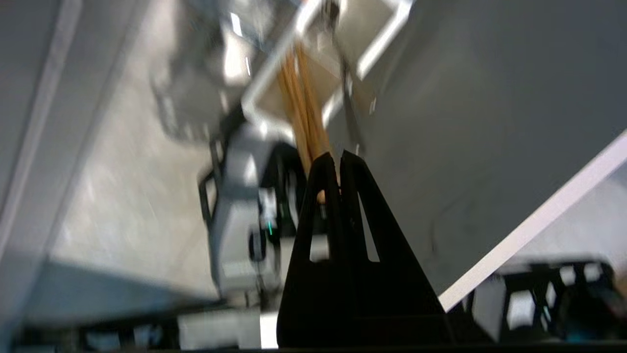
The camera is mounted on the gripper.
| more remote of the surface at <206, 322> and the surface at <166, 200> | the surface at <166, 200> |
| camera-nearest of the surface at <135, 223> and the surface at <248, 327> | the surface at <248, 327> |
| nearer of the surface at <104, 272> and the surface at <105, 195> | the surface at <105, 195> |
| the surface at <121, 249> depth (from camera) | 1.060 meters |
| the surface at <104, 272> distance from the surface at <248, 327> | 0.967 meters |
